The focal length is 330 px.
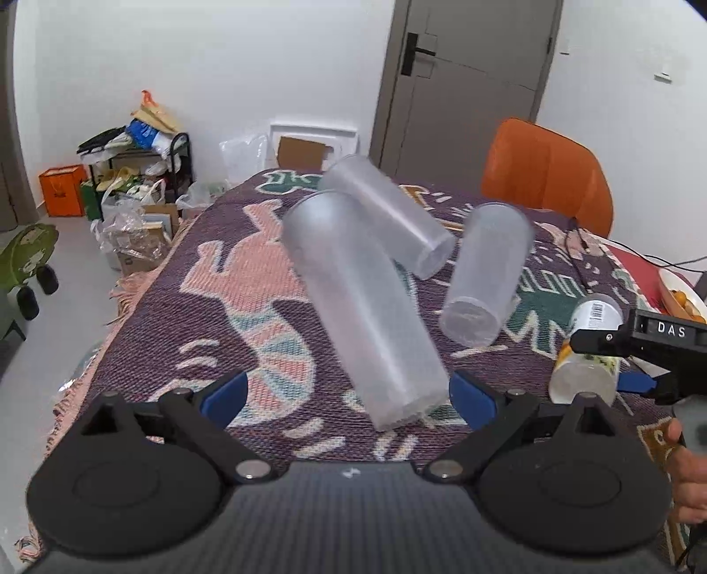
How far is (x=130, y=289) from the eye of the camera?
10.93 inches

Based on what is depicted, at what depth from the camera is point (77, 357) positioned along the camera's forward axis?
3.127 ft

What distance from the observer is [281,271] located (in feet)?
1.010

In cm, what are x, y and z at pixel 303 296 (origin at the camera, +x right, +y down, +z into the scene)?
(-4.1, 0.1, 28.4)

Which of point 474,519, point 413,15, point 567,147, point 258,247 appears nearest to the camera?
point 474,519

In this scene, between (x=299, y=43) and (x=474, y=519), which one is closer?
(x=474, y=519)

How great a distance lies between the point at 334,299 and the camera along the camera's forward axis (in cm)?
22.8

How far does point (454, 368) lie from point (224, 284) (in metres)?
0.213

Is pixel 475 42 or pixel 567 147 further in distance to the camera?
pixel 475 42

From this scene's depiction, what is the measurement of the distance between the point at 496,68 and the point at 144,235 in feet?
5.799

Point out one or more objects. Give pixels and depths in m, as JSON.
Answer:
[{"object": "orange chair", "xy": [548, 177], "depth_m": 0.753}, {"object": "long frosted cup", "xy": [363, 305], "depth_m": 0.213}, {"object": "patterned cloth", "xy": [248, 283], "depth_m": 0.290}]

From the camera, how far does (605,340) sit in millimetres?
168

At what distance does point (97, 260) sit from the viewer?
1.352m

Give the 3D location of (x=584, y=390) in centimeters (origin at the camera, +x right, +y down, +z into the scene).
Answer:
(18.5, 7.6, 20.4)

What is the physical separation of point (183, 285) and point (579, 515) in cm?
31.1

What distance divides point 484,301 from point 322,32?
159.0 centimetres

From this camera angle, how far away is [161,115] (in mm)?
1315

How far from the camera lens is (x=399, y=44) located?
1.220 metres
